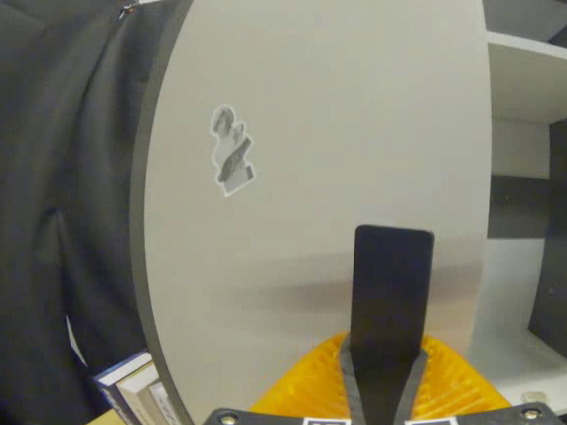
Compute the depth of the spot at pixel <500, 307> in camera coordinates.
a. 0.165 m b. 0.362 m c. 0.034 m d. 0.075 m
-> b
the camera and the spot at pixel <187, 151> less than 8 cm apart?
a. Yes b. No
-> b
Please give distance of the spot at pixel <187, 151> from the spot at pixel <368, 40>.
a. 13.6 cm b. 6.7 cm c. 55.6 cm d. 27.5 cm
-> a
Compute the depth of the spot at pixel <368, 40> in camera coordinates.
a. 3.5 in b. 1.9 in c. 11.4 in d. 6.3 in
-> d
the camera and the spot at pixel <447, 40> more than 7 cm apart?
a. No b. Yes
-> b
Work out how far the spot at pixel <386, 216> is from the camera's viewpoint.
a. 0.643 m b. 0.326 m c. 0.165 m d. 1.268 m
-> c
